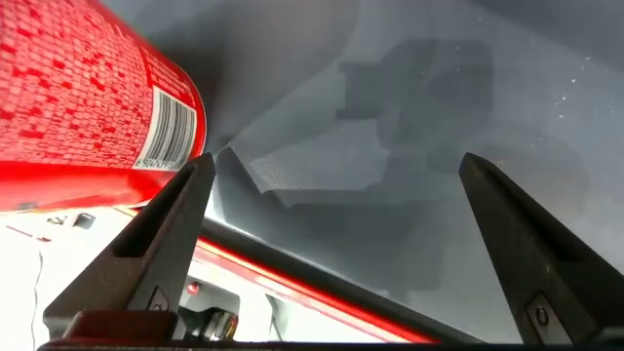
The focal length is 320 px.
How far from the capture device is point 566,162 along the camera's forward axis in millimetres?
149

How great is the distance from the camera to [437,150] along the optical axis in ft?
0.48

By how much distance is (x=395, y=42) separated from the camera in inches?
5.86

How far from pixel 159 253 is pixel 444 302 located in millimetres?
120

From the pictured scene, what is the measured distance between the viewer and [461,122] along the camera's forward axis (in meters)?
0.15

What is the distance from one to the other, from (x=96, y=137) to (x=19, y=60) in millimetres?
26

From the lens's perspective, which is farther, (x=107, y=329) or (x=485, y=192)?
(x=485, y=192)

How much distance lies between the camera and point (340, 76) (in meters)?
0.15

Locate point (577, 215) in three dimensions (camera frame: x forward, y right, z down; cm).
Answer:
(14.8, 12.1, 1.7)

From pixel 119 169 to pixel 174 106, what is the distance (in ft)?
0.10

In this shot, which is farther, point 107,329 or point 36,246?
point 36,246

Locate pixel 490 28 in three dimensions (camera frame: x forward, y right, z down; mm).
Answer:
(151, 84, -71)

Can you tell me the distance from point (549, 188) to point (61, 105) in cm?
18.3

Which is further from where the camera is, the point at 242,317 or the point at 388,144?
the point at 242,317

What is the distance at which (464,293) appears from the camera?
0.468 ft

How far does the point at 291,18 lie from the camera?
0.15 m

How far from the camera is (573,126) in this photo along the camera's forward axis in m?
0.15

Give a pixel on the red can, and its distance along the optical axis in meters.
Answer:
(88, 97), 0.079 meters
